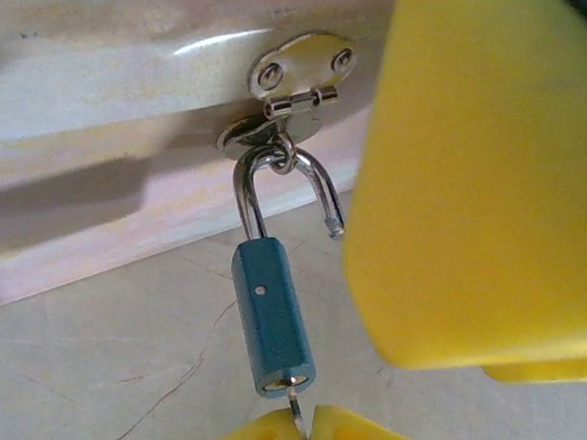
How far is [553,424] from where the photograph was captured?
6.33 inches

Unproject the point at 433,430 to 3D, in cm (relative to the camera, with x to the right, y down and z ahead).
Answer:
(4.2, 6.2, 14.8)

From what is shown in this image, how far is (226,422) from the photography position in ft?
0.430

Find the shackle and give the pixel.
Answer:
[333, 225]

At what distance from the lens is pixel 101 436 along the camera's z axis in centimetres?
12.1

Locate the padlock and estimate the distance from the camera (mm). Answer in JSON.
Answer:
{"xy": [271, 316], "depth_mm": 86}

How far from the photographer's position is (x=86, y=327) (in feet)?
0.433

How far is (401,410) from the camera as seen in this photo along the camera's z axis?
0.147 metres

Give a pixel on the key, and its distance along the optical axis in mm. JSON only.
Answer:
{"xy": [295, 404], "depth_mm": 88}

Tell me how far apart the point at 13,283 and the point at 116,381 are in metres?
0.034

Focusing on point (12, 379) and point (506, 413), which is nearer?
point (12, 379)

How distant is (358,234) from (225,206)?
0.092m

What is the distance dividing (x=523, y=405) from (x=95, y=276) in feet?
0.452

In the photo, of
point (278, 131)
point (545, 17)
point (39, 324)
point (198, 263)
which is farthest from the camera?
point (198, 263)

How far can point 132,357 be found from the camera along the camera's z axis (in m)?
0.132

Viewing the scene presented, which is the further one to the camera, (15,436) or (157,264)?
(157,264)

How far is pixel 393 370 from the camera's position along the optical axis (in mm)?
153

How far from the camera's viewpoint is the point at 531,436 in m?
0.156

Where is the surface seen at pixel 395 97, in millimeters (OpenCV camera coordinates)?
(8, -10, 43)
